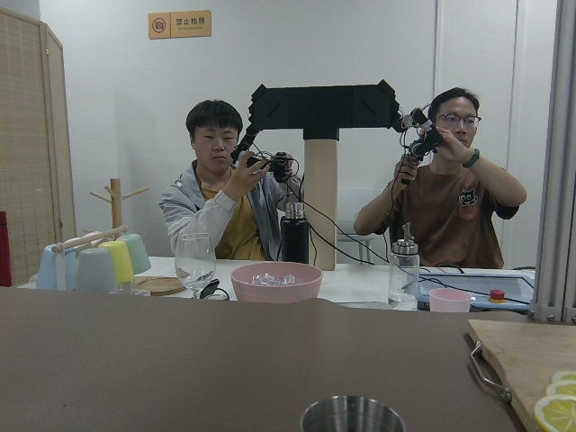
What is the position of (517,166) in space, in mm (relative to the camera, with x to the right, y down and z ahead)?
(1273, -292, 2328)

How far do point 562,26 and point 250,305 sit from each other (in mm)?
592

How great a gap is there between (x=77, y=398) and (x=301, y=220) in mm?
701

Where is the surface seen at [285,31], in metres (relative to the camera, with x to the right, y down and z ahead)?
(-0.016, -1.088, 2.439)

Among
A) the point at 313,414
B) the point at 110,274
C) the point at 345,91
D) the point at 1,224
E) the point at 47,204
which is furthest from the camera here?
the point at 47,204

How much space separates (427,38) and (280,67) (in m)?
0.842

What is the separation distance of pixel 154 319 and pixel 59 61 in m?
1.997

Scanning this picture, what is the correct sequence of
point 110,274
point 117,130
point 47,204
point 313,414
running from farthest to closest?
point 117,130, point 47,204, point 110,274, point 313,414

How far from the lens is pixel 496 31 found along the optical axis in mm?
2274

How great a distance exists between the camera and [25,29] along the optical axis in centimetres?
175.3

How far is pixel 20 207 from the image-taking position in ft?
5.769

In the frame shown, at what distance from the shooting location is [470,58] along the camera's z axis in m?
2.318

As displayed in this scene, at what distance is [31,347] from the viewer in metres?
0.527

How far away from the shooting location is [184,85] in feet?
8.417

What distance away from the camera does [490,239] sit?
1.444 metres

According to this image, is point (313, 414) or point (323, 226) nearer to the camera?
point (313, 414)

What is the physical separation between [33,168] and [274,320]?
5.462 feet

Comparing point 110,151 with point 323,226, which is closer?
point 323,226

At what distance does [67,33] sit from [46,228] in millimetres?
1426

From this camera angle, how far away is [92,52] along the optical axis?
260.7 centimetres

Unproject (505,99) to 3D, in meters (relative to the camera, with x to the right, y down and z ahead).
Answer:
(1.203, -0.661, 2.318)

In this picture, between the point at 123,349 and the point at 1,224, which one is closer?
the point at 123,349

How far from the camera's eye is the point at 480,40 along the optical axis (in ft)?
7.531
